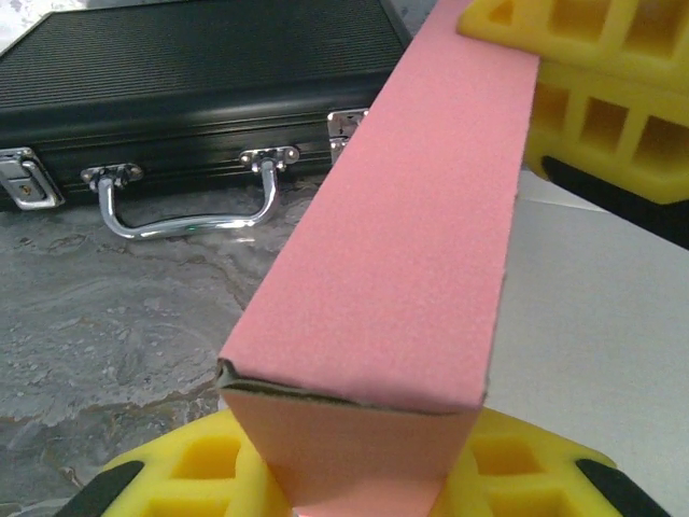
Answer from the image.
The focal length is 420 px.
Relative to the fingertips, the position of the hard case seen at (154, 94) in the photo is higher.
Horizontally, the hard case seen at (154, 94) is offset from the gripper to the left.
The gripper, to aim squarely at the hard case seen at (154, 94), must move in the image up.
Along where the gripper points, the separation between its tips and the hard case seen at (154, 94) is 18.7 cm.
